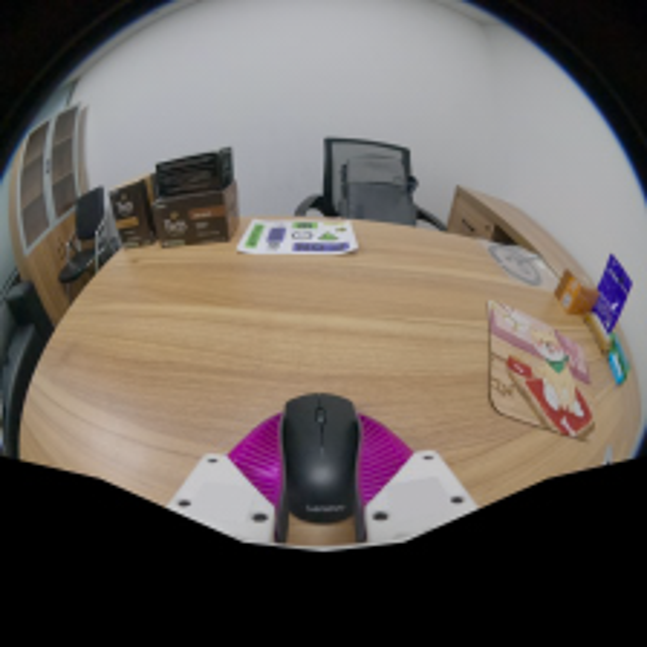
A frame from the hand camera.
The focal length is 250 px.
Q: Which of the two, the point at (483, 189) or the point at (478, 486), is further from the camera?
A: point at (483, 189)
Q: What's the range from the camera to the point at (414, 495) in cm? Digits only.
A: 7.1
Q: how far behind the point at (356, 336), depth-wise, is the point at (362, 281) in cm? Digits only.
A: 7.3
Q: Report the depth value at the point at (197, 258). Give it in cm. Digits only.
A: 37.4
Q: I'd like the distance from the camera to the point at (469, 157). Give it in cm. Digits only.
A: 117.1
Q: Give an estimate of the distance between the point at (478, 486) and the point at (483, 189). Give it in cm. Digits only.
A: 185.8
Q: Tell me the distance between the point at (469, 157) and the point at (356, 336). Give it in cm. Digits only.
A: 169.0
